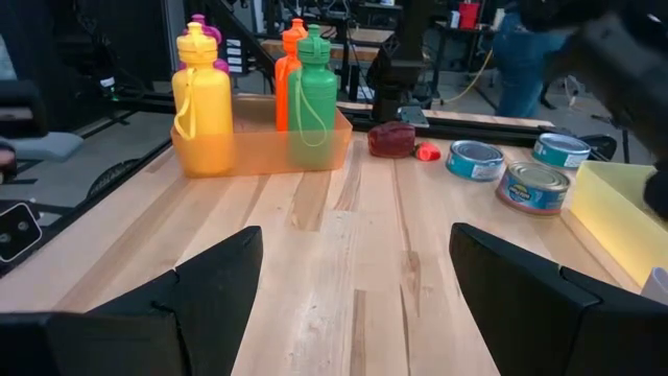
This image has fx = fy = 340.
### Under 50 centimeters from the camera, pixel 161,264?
Yep

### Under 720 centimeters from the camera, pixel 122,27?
Yep

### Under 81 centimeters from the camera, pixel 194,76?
Yep

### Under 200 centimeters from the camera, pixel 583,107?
Nope

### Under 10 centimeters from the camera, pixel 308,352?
Nope

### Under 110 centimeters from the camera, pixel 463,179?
Yep

